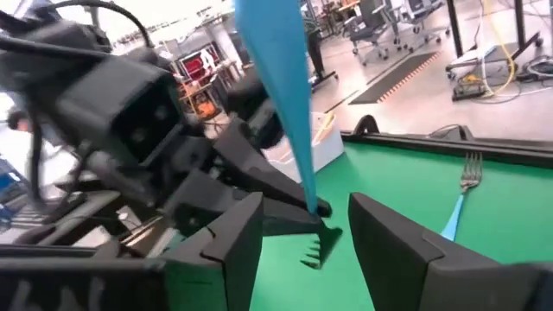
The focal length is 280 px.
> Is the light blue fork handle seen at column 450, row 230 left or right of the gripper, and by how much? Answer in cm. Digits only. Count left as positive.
-18.9
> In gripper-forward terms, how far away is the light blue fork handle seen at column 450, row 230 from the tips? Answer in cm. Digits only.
18.3
